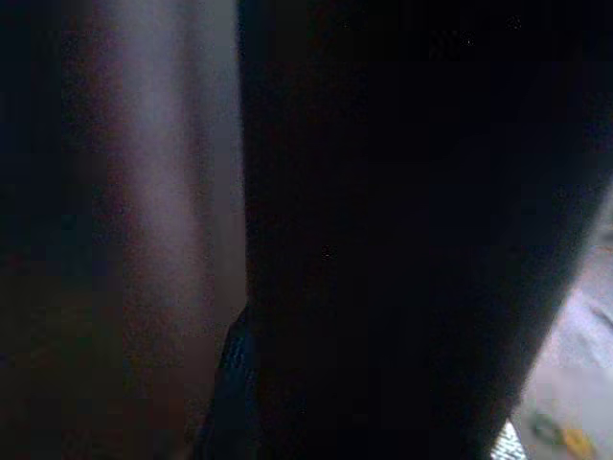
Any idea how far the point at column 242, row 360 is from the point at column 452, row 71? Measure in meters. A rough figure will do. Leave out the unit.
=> 0.06
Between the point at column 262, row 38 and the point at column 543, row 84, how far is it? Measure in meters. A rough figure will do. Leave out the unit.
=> 0.04
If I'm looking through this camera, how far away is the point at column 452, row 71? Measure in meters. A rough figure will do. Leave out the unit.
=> 0.06
